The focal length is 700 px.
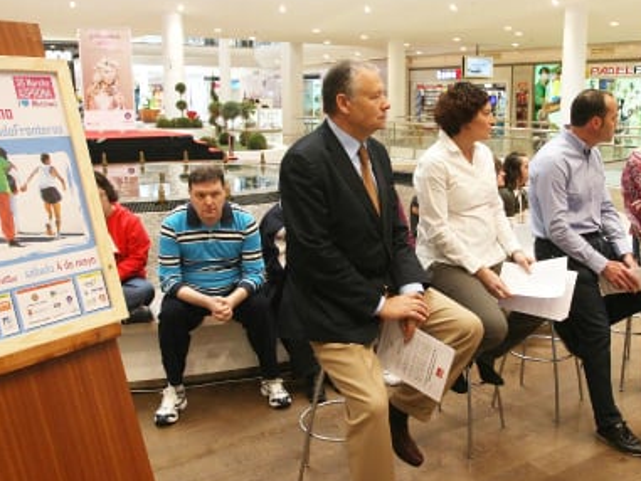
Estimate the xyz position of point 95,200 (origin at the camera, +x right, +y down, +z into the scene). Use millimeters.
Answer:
(-477, -84, 1555)

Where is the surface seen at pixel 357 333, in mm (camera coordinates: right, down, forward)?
(121, 300, 2244)

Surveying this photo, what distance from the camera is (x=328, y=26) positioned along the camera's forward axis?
17.8 meters

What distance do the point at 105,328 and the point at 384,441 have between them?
0.95 meters

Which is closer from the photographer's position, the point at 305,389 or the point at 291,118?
the point at 305,389

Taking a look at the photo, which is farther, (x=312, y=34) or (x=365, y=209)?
(x=312, y=34)

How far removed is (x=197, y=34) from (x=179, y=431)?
1789cm

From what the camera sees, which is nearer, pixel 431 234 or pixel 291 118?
pixel 431 234

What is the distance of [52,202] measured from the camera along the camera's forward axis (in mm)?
1487

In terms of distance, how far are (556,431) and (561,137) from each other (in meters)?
1.34

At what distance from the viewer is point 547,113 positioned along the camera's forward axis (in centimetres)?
2076

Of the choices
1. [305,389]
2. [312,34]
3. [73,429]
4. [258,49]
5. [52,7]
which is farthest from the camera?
[258,49]

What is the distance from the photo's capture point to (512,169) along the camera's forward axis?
15.9ft

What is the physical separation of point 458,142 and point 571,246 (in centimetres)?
70

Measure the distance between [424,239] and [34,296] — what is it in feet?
5.68

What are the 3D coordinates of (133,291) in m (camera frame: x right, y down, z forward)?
(-0.92, 0.26, 3.61)

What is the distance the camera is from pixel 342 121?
2.28 meters

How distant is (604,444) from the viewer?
9.74 ft

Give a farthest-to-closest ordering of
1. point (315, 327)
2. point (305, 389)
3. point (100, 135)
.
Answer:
point (100, 135) > point (305, 389) > point (315, 327)

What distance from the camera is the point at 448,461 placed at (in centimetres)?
286

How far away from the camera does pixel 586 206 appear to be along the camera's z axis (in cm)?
309

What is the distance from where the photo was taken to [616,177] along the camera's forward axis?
12.4m

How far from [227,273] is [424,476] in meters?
1.39
